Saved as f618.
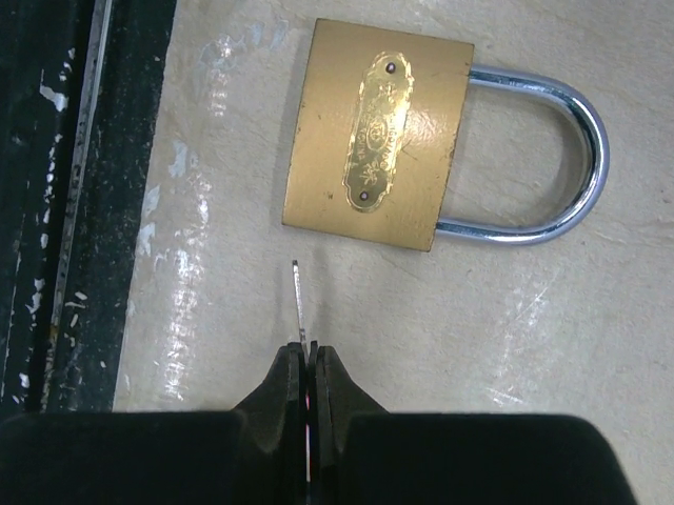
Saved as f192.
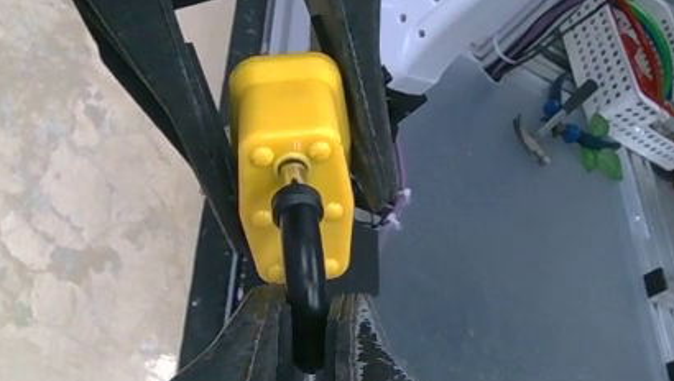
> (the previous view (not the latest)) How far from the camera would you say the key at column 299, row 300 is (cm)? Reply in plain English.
The camera is separated from the key at column 299, row 300 by 16.6 cm.
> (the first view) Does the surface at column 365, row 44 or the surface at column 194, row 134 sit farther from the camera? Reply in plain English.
Between the surface at column 194, row 134 and the surface at column 365, row 44, the one that lies farther from the camera is the surface at column 194, row 134.
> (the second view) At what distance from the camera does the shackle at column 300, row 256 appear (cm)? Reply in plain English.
The camera is separated from the shackle at column 300, row 256 by 14.2 cm.
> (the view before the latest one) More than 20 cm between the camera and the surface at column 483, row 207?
No.
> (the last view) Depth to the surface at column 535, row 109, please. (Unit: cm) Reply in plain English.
The scene depth at the surface at column 535, row 109 is 89.6 cm.
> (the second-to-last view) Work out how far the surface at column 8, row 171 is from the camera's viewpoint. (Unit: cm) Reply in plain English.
The scene depth at the surface at column 8, row 171 is 16.2 cm.
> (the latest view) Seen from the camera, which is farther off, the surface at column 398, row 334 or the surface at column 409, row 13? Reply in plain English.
Comparing how far the surface at column 398, row 334 and the surface at column 409, row 13 are from the camera, the farther is the surface at column 398, row 334.
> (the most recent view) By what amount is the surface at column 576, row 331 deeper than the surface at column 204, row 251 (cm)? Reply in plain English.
Seen from the camera, the surface at column 576, row 331 lies further off than the surface at column 204, row 251 by about 18.0 cm.
